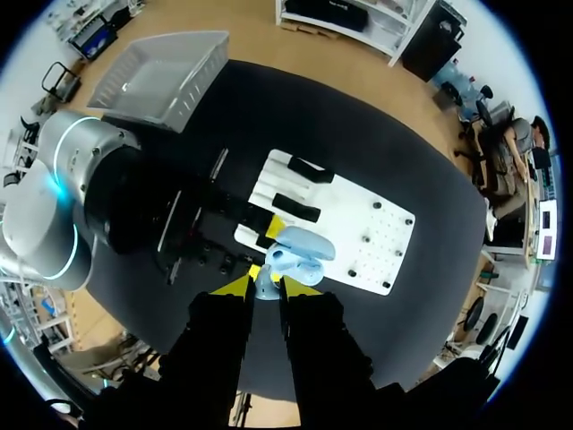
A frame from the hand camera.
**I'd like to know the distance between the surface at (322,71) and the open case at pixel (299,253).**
approx 149.9 centimetres

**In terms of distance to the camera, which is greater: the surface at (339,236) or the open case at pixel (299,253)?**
the surface at (339,236)

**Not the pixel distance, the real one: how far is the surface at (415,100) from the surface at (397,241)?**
Straight line: 163.9 centimetres.

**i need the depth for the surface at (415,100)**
Somewhere near 109.8 centimetres.

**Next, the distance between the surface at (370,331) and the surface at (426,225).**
24.1 centimetres

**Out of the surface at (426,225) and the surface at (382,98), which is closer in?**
The surface at (426,225) is nearer the lens.

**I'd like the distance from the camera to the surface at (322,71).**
Looks like 112.3 centimetres.

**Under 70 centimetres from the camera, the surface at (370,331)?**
Yes.

